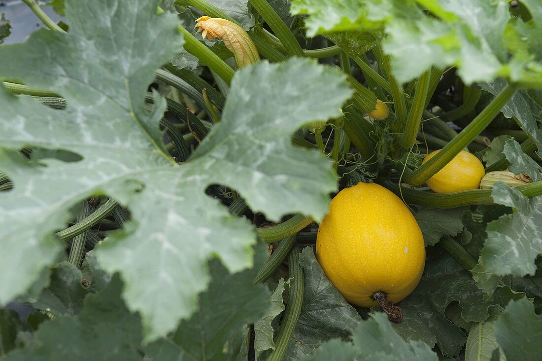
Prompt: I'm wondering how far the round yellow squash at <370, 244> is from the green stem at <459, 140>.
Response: about 7.8in

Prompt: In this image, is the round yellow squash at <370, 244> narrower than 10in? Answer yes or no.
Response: yes

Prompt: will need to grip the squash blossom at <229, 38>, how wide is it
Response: about 1.3in

